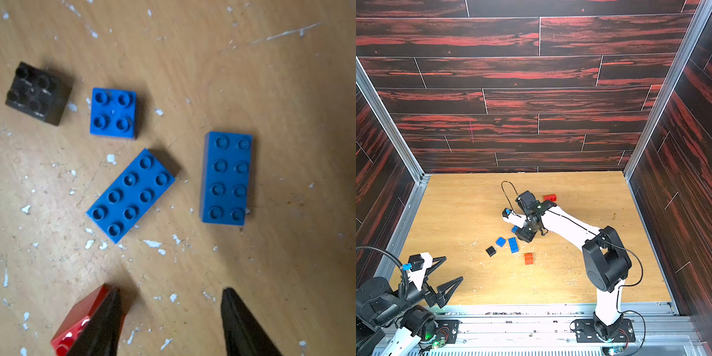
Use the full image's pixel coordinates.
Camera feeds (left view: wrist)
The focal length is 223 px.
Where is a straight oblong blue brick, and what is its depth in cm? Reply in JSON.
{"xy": [226, 178], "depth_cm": 16.3}
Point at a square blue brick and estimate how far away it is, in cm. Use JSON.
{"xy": [113, 112], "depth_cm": 16.1}
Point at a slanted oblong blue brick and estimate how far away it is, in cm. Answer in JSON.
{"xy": [131, 194], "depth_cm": 16.3}
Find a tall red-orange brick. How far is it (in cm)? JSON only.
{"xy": [72, 325], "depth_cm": 14.7}
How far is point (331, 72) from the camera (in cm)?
17.9
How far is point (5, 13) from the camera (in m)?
0.17
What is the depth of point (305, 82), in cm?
17.9
